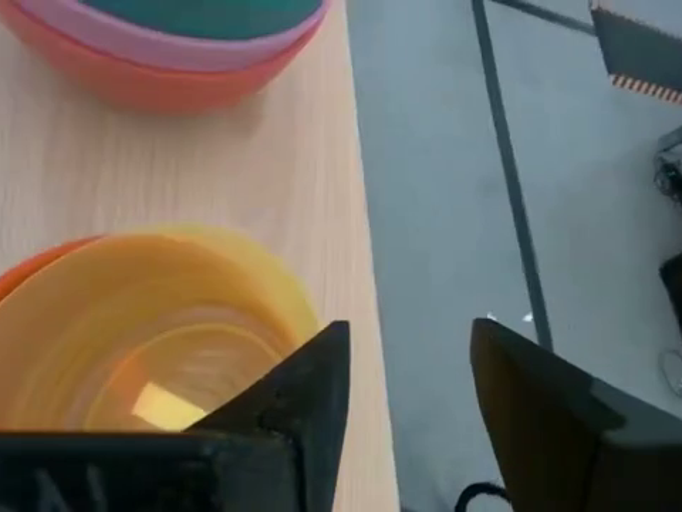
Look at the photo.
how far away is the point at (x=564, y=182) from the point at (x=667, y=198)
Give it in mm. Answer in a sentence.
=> The straight-line distance between the point at (x=667, y=198) and the point at (x=564, y=182) is 666 millimetres.
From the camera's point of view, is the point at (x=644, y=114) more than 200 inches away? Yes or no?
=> No
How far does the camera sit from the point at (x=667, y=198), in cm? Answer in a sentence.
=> Seen from the camera, the point at (x=667, y=198) lies at a depth of 207.4 centimetres.
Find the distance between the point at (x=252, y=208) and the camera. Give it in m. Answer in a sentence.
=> The point at (x=252, y=208) sits 0.247 metres from the camera.
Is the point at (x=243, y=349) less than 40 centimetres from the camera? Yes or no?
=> Yes
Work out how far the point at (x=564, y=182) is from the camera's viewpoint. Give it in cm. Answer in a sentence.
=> The range from the camera to the point at (x=564, y=182) is 183.2 centimetres.
